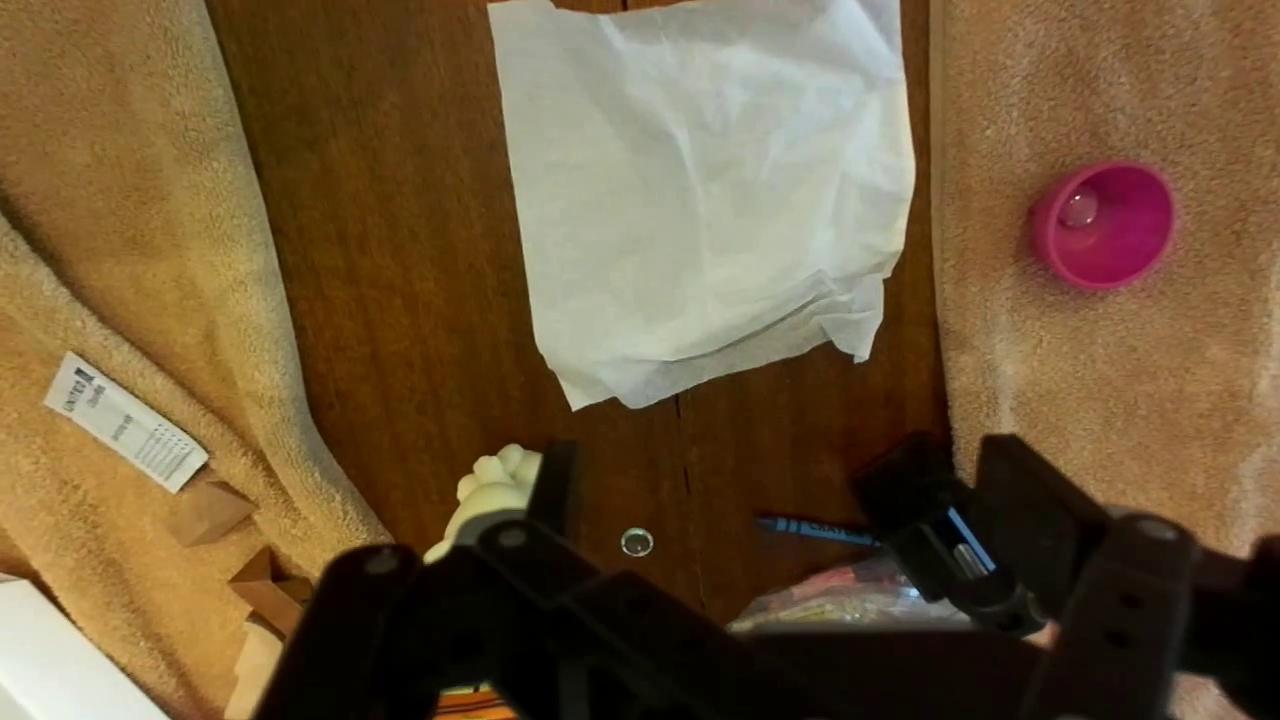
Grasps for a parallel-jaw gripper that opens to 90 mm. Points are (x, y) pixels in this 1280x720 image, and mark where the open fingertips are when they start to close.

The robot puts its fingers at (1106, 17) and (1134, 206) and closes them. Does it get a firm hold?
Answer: No

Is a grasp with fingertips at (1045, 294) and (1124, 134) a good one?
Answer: Yes

